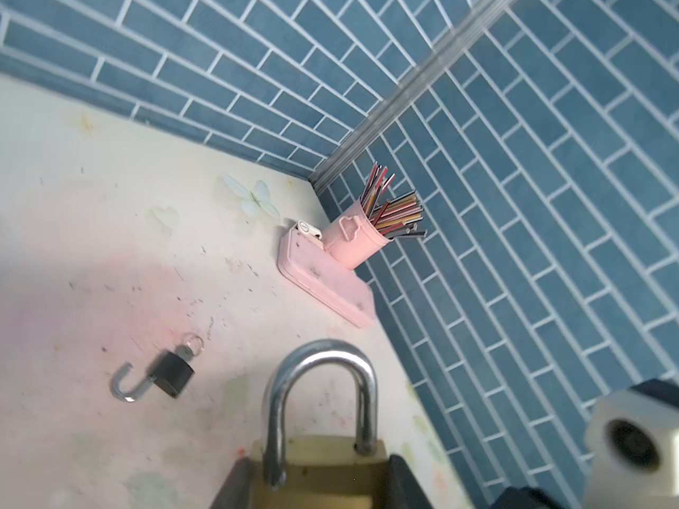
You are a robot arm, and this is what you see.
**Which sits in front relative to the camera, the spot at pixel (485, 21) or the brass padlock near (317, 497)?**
brass padlock near (317, 497)

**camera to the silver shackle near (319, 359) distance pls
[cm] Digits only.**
8.1

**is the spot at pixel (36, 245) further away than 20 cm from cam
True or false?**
true

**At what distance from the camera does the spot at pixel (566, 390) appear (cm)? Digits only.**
58.0

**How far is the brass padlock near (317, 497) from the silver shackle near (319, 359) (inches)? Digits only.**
1.3

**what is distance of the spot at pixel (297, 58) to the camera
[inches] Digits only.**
22.3

